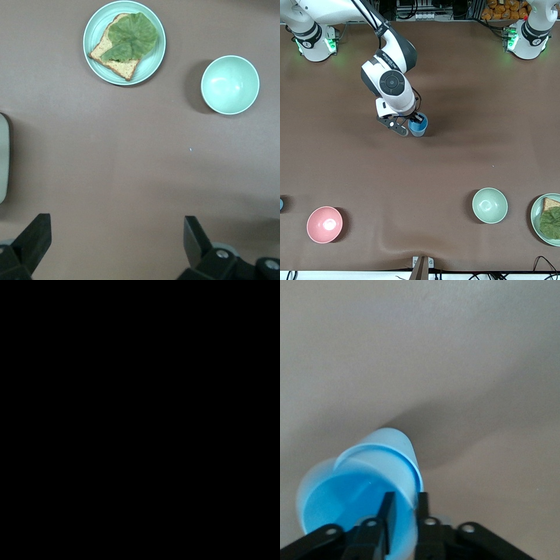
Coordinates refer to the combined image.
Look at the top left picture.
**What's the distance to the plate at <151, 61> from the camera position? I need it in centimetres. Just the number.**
56.2

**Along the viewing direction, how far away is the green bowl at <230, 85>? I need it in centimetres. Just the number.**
56.8

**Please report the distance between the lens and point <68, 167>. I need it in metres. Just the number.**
0.588

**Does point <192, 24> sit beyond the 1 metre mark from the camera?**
No.

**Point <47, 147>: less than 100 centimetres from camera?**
Yes.

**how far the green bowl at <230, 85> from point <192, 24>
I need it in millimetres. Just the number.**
178

